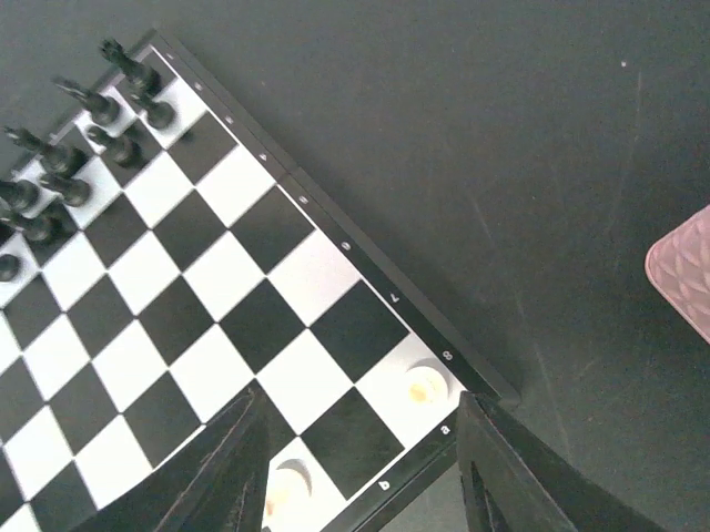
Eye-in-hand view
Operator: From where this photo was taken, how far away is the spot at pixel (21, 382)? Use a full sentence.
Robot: Measured from the camera, the spot at pixel (21, 382) is 220 mm away.
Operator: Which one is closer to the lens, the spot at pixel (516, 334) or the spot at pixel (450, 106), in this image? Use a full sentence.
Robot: Of the spot at pixel (516, 334) and the spot at pixel (450, 106), the shallower in depth is the spot at pixel (516, 334).
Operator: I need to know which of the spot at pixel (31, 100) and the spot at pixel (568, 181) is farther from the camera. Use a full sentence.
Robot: Comparing the spot at pixel (31, 100) with the spot at pixel (568, 181), the object at greater depth is the spot at pixel (31, 100).
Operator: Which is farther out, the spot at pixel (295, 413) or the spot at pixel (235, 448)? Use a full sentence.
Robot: Of the spot at pixel (295, 413) and the spot at pixel (235, 448), the one sitting further away is the spot at pixel (295, 413).
